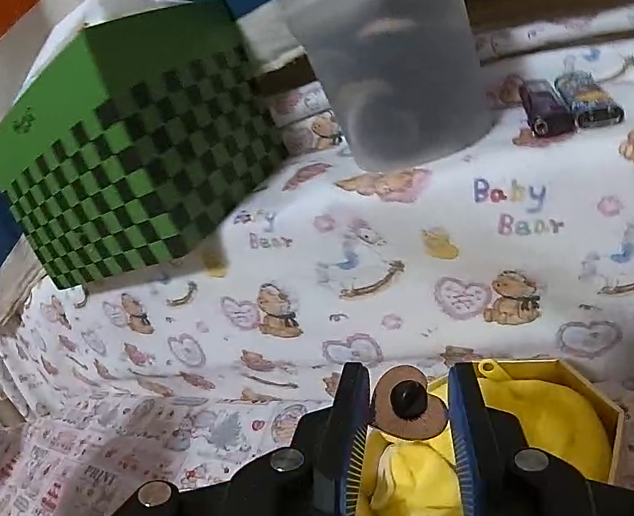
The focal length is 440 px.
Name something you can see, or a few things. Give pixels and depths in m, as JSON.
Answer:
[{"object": "black stud", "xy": [407, 404], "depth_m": 0.116}]

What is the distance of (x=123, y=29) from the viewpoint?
19.7cm

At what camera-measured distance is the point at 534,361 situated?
192mm

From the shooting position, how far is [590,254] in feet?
0.532

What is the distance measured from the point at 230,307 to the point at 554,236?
19.0cm

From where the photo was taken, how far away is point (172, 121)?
0.746 ft

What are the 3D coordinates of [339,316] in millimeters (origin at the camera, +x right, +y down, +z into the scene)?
(12, 32, 242)

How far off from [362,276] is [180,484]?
0.203 metres

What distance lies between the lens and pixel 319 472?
0.253 ft

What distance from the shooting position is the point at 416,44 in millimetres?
175

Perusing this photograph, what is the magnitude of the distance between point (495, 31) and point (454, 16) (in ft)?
0.275

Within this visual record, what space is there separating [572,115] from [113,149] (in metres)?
0.222

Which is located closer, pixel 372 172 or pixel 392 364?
pixel 372 172

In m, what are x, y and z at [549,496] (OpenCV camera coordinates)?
(0.037, 0.041, 0.059)

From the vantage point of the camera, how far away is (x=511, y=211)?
170 mm

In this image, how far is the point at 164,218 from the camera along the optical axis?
0.222m

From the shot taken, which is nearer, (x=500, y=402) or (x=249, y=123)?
(x=500, y=402)

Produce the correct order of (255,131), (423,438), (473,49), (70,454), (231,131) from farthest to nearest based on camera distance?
(70,454), (255,131), (231,131), (473,49), (423,438)
